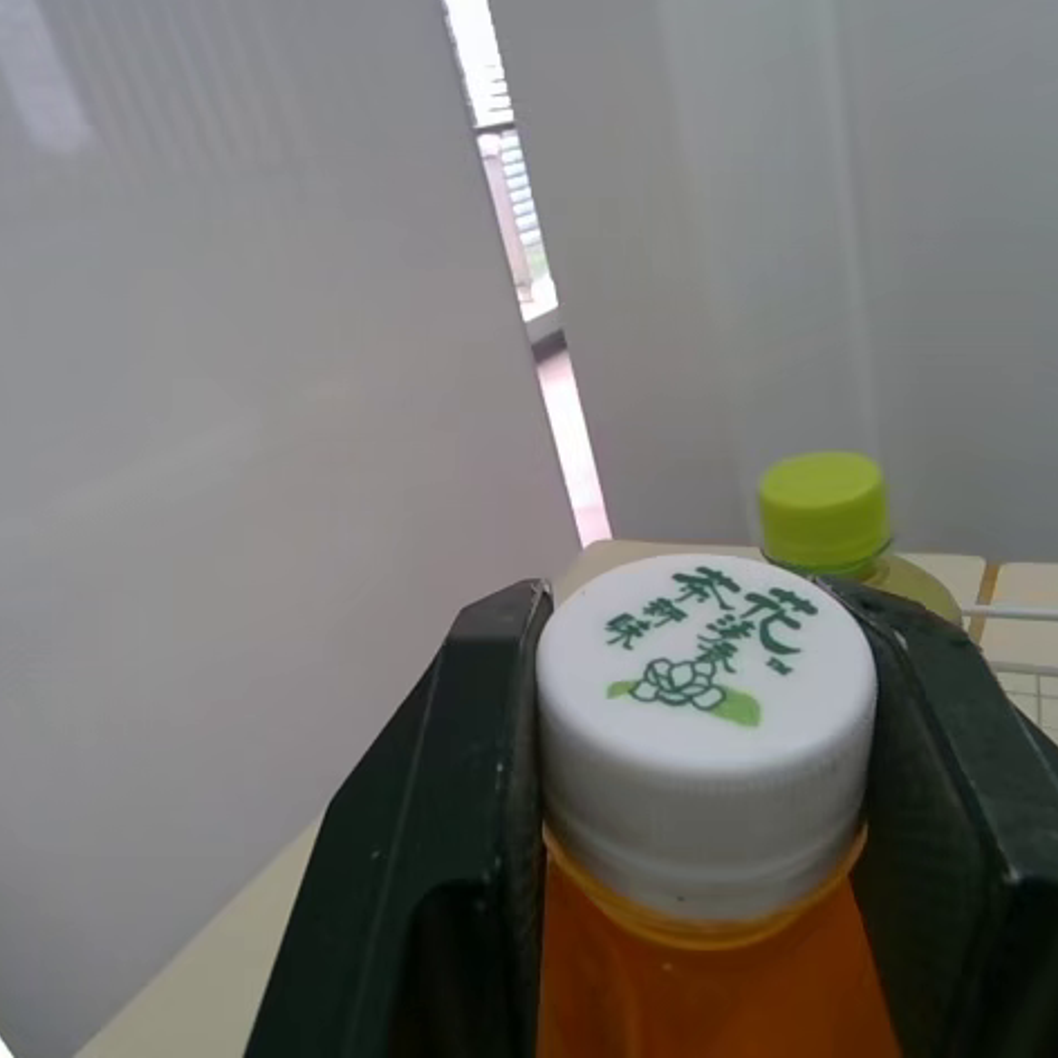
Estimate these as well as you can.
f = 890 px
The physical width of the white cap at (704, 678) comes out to 2.7 centimeters.
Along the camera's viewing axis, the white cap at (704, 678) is 7.6 centimeters out.
